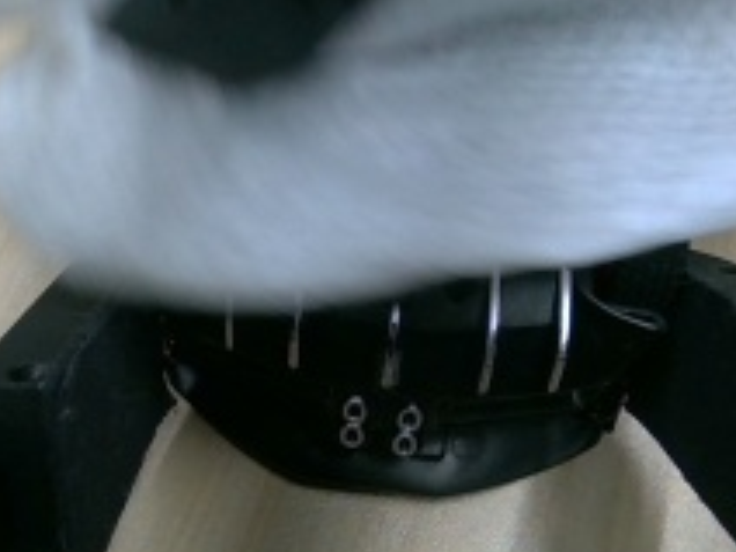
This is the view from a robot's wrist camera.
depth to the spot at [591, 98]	6.6 cm
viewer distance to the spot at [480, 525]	10.4 cm
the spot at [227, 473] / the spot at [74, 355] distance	4.4 cm
